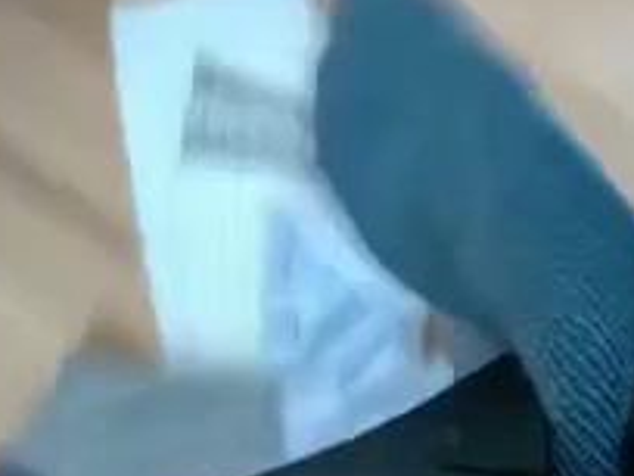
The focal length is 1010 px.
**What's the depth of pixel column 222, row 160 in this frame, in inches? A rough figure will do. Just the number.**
15

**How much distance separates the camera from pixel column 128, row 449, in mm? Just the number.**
356

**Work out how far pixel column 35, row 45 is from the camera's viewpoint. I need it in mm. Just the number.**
416

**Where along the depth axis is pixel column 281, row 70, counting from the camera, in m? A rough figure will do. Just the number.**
0.37

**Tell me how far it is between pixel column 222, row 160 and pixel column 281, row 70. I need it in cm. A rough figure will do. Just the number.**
4

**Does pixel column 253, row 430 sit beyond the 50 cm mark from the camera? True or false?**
false

